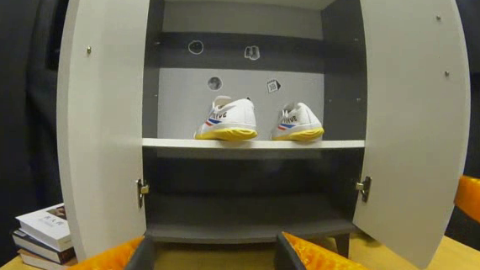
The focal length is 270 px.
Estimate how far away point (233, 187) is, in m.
0.78
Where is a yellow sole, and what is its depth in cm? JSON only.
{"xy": [234, 134], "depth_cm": 50.3}
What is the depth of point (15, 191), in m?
0.73
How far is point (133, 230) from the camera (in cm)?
44.3
